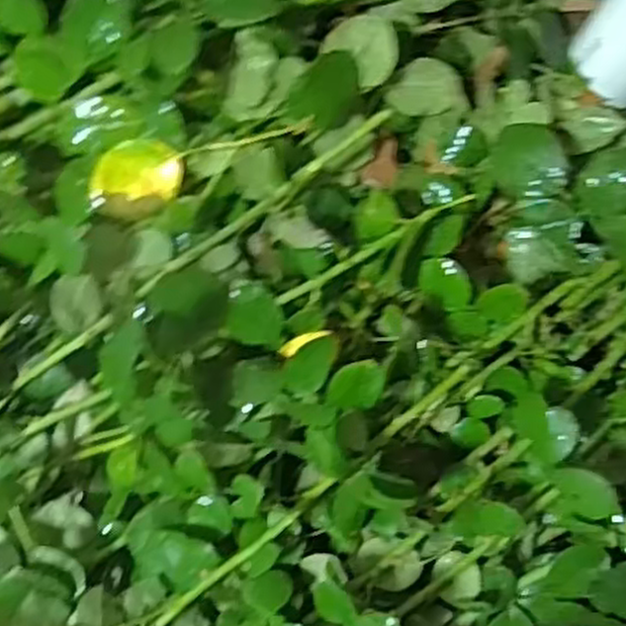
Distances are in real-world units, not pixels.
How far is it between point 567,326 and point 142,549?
32.3 cm

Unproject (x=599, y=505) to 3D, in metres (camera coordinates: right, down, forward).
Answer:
(0.161, 0.109, 0.430)

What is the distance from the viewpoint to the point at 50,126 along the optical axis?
1.697 feet

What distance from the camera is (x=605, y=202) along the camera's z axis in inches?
21.36

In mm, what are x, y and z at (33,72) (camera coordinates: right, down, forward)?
(-168, -143, 500)

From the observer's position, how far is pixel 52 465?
0.506 m

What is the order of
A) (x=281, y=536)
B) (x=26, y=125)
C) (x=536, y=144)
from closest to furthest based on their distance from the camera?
(x=281, y=536)
(x=26, y=125)
(x=536, y=144)

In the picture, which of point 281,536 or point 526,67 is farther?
point 526,67

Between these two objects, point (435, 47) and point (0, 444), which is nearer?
point (0, 444)

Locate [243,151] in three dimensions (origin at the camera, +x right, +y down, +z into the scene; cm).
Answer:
(-4.2, -9.8, 50.3)

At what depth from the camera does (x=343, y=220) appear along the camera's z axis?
56.0cm

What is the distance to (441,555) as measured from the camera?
481 millimetres

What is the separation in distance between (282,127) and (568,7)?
11.76 inches

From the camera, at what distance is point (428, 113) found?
590 mm

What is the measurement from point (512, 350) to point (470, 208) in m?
0.114

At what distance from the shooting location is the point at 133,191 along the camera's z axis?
0.499 metres

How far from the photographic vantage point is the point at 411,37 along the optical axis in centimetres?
61.7

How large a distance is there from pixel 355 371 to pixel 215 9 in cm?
24.9

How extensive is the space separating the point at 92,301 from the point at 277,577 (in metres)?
0.197

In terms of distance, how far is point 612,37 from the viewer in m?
0.594

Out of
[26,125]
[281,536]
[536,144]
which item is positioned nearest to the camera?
[281,536]

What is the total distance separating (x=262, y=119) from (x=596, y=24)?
28.0cm

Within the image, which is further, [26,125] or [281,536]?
[26,125]
